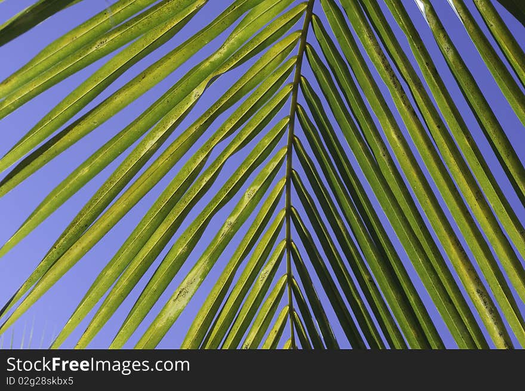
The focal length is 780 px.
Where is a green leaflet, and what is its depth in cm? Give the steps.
Location: (170, 190)
Edge pixels: (55, 343), (292, 59)
Apparent span = sqrt((292 - 55)^2 + (343 - 59)^2) = 370 px
Actual span ≈ 58.0 cm
Distance from the camera = focal length * actual span / apparent span = 780 * 58.0 / 370 = 122.3 cm
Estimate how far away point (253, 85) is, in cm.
125.2
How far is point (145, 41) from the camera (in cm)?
113.6
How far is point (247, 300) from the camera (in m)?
1.383
